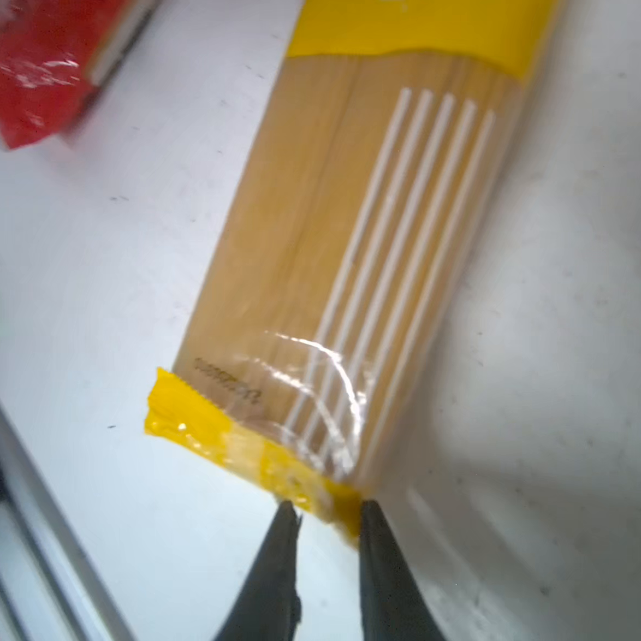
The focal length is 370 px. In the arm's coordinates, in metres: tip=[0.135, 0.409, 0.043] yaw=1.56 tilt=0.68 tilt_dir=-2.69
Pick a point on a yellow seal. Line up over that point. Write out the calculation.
Yellow seal: at (317, 491)
Where the gripper would land: (324, 518)
Gap right in the image ≈ -0.001 m
Gap up in the image ≈ 0.007 m
Image right, in the arm's axes = (cos(yaw), sin(yaw)) = (cos(1.56), sin(1.56)) = (0.011, 1.000)
Image up, in the arm's axes = (-sin(yaw), cos(yaw)) = (-1.000, 0.011)
Move = gap right × image right + gap up × image up = -0.001 × (0.011, 1.000) + 0.007 × (-1.000, 0.011) = (-0.007, -0.001) m
Goal = tip + move = (0.135, 0.409) + (-0.007, -0.001) = (0.128, 0.408) m
Distance to move = √((-0.007)² + (-0.001)²) = 0.007 m
Lined up already (within 0.02 m)? 0.007 < 0.02, so yes
